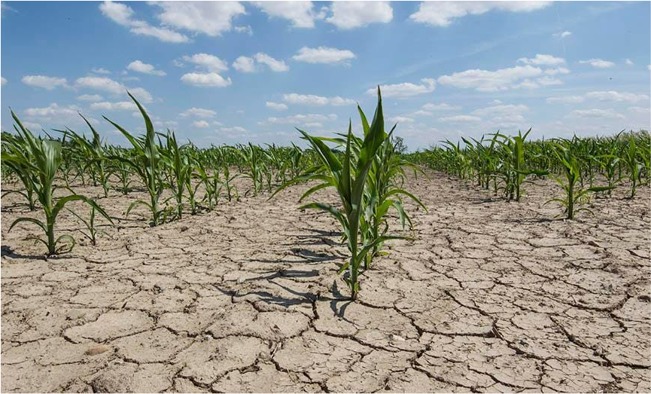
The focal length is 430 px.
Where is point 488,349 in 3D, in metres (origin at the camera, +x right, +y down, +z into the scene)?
(0.48, 0.45, 1.26)

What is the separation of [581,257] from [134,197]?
3.53 metres

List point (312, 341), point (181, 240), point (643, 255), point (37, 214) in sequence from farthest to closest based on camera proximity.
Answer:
point (37, 214) → point (181, 240) → point (643, 255) → point (312, 341)

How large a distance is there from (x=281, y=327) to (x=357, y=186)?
54cm

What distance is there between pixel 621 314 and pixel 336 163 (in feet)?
3.72

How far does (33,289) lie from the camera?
68.8 inches

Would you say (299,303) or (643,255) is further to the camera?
(643,255)

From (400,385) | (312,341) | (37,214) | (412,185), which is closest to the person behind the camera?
(400,385)

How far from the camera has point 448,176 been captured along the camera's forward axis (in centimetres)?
696

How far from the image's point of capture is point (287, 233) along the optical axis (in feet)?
8.95

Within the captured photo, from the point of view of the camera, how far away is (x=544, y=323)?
1.42 metres

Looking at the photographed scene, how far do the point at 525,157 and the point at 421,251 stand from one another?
13.9 feet

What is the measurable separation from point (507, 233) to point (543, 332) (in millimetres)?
1322

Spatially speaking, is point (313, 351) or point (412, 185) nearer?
point (313, 351)

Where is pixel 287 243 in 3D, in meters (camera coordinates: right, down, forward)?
(-0.22, 0.27, 2.45)

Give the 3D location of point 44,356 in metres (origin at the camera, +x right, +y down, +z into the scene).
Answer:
(-0.83, 0.47, 1.26)

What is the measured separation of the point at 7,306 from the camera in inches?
62.7

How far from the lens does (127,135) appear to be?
2.72 metres

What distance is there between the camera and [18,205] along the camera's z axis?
3459mm

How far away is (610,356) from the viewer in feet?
3.99

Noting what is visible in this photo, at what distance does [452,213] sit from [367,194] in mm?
1647

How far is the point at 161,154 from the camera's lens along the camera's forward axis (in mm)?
3193

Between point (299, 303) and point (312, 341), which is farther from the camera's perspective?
point (299, 303)
